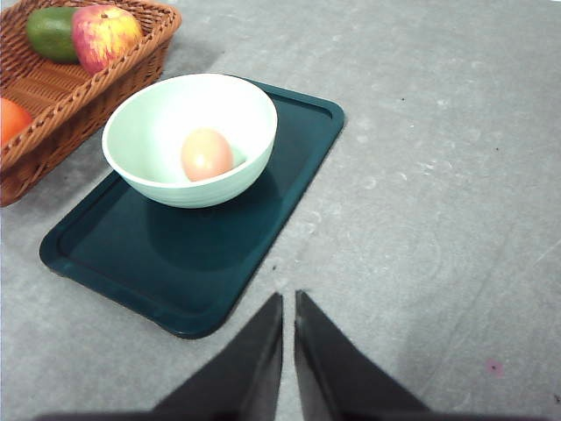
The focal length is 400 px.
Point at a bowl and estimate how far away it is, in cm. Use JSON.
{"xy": [146, 131], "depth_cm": 32.9}
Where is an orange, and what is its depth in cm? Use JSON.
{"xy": [16, 118], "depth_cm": 33.8}
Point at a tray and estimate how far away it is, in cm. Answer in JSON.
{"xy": [176, 265], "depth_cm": 29.8}
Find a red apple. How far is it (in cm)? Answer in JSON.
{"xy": [106, 30], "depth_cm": 37.8}
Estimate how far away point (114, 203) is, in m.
0.337
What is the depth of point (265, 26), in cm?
51.9
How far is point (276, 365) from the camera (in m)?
0.097
